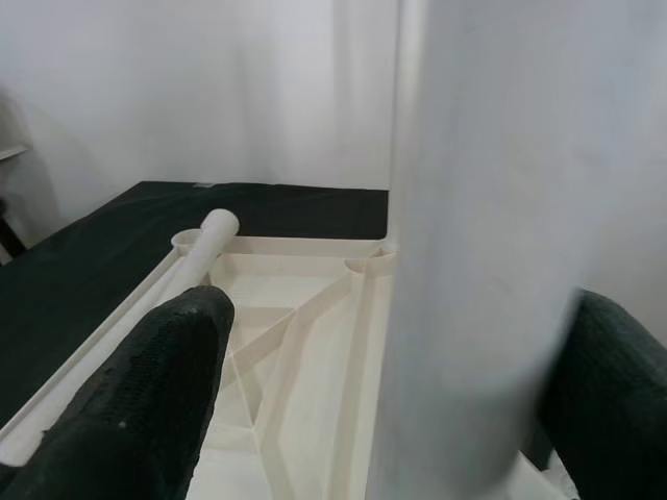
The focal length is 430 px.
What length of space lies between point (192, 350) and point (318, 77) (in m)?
0.792

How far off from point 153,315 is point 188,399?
1.7cm

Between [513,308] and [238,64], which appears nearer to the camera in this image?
[513,308]

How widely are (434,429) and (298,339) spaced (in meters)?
0.328

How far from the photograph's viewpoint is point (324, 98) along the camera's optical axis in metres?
0.799

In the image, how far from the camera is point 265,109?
818 millimetres

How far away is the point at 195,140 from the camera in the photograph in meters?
0.850

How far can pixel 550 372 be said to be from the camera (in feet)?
0.251

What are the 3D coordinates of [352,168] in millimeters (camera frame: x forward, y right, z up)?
(829, 32, 163)

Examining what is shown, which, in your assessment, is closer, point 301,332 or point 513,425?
point 513,425

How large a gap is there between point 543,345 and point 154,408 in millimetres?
67

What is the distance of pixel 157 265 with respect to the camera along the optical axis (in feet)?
1.900

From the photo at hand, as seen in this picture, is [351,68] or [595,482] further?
[351,68]

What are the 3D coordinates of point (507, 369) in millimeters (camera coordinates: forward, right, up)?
(76, 31, -21)

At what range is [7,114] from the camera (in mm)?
824

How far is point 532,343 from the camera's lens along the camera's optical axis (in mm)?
76

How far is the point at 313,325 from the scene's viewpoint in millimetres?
420
